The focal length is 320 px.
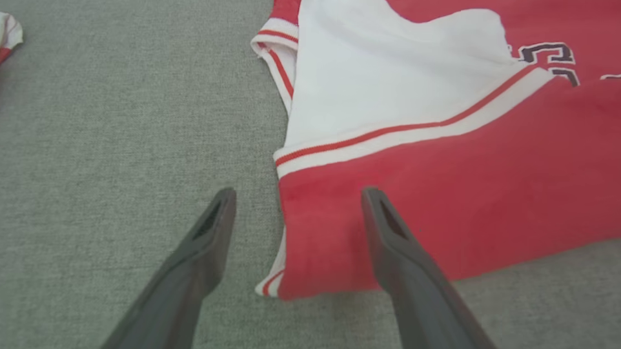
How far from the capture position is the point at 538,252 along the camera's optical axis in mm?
140

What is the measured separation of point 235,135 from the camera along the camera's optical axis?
15.7 centimetres

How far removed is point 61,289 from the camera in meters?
0.113

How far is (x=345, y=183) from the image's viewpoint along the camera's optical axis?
141 mm

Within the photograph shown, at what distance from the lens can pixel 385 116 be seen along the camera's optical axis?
0.168 metres

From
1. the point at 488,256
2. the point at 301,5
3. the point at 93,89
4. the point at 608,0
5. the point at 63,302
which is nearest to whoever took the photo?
the point at 63,302

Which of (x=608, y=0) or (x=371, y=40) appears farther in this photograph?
(x=608, y=0)

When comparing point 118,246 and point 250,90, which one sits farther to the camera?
point 250,90

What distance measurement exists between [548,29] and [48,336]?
341 mm

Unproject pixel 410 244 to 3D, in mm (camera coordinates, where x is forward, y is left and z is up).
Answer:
(84, -27, -19)

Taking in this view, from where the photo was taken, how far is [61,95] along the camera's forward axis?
0.163 metres

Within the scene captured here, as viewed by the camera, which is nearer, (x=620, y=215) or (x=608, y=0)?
(x=620, y=215)

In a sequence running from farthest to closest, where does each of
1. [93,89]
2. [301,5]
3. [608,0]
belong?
[608,0] > [301,5] > [93,89]

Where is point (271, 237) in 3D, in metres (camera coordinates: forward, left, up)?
(0.132, 0.017, -0.027)

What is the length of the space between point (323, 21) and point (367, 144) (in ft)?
0.299

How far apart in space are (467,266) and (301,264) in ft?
0.234

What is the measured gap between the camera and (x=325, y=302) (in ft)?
0.399

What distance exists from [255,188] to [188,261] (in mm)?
70

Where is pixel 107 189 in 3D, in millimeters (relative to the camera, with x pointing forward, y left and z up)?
(135, 91, -7)

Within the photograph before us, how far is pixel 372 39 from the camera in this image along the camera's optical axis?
19.5 cm

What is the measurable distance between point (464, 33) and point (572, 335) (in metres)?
0.176

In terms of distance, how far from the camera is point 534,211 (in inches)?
5.62

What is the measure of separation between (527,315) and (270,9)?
229 mm
